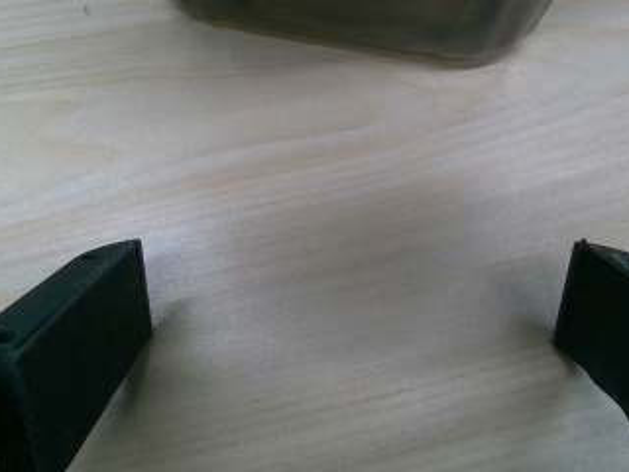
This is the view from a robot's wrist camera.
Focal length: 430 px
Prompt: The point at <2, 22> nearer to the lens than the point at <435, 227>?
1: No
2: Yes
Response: 1: No

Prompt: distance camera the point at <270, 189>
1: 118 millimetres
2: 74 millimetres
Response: 1: 118 millimetres

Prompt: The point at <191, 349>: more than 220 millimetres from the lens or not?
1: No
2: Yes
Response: 1: No

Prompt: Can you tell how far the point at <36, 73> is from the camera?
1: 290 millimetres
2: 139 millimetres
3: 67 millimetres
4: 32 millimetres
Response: 2: 139 millimetres

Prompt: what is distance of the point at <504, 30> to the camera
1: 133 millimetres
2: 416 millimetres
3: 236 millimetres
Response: 1: 133 millimetres

